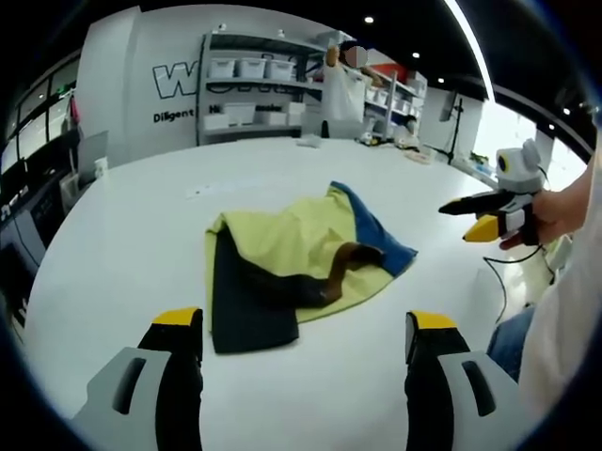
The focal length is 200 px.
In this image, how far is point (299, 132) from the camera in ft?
8.278

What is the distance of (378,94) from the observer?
2782mm

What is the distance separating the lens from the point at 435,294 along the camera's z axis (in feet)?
0.767

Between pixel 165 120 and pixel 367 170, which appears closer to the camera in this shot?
pixel 367 170

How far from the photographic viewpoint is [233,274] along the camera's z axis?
0.232m

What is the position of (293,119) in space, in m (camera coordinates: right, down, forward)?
(-0.132, -1.290, 2.203)

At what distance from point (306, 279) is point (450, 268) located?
267 millimetres

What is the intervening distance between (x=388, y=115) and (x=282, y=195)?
3.559 metres

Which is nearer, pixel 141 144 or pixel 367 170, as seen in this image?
pixel 367 170

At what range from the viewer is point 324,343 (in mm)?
176

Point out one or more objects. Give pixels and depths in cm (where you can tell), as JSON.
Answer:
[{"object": "garment", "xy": [292, 246], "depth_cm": 26.0}, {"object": "white table", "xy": [122, 244]}, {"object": "person", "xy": [340, 89], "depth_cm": 127.1}, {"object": "cable", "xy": [499, 282]}]

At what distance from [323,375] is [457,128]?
91.88 inches

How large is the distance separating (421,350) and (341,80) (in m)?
1.667

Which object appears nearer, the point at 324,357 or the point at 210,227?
the point at 324,357

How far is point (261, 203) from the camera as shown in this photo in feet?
1.322

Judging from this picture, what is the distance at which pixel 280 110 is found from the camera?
2.558 metres

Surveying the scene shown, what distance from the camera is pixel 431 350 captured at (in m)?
0.061

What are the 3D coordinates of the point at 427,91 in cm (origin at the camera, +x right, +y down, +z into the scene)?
(332.0, -361.7, 372.3)
